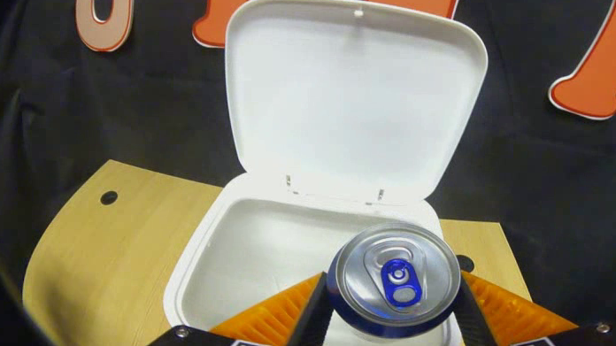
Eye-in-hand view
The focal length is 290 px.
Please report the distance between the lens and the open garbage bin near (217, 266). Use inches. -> Approx. 8.6 inches.
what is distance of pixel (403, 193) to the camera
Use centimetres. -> Approx. 23.8 centimetres.
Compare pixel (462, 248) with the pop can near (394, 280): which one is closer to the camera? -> The pop can near (394, 280).
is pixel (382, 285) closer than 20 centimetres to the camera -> Yes.
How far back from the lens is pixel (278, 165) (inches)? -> Approx. 10.1 inches.
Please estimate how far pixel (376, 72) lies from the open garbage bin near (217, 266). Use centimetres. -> Approx. 20.9 centimetres.
